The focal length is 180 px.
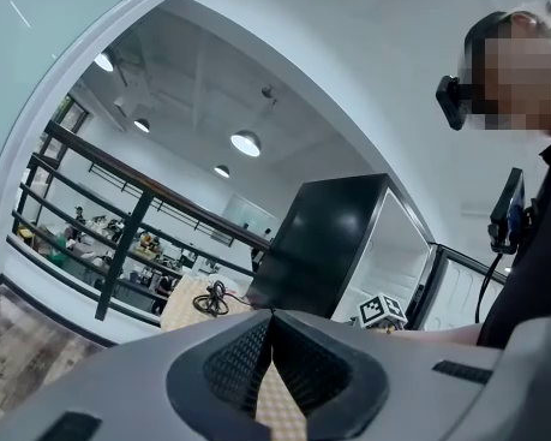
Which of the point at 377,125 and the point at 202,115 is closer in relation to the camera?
the point at 377,125

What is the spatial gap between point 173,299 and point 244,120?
3.886 metres

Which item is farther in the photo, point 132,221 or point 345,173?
point 345,173

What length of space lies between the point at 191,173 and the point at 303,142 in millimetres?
3500

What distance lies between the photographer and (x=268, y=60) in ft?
3.561

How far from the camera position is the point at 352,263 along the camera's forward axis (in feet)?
1.146

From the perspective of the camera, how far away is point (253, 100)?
288.2 cm

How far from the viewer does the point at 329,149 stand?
331.4 centimetres

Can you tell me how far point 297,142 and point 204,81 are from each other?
2178 mm

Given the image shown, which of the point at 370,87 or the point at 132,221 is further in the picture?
the point at 370,87

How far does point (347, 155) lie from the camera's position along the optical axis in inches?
128.37

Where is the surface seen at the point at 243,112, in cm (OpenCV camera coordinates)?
(-63.6, -217.4, 327.1)

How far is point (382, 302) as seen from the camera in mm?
344

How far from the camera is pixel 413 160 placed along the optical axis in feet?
6.062

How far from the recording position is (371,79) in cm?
143.8

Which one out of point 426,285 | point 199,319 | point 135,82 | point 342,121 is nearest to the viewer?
point 199,319

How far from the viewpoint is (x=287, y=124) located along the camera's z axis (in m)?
3.161

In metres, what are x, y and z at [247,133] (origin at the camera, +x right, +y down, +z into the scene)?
(-0.412, -1.314, 2.562)

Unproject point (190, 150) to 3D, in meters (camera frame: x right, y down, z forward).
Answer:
(-2.386, -1.967, 4.591)

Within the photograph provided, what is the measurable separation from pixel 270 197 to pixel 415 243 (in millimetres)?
4773

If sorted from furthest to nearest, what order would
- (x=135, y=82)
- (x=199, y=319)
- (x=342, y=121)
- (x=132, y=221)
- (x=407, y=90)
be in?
(x=135, y=82) > (x=407, y=90) > (x=342, y=121) > (x=132, y=221) > (x=199, y=319)

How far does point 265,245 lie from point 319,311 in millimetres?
752

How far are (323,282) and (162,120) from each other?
571.4 centimetres
